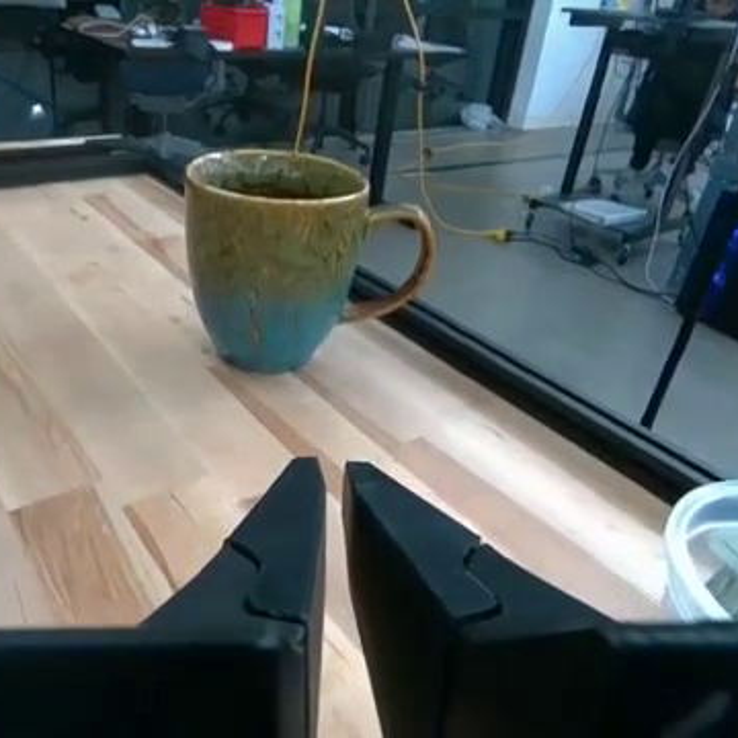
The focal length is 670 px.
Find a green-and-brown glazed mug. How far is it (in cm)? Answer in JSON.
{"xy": [281, 218], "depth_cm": 33.6}
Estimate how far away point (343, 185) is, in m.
0.39
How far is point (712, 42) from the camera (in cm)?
282.5
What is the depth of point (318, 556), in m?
0.07
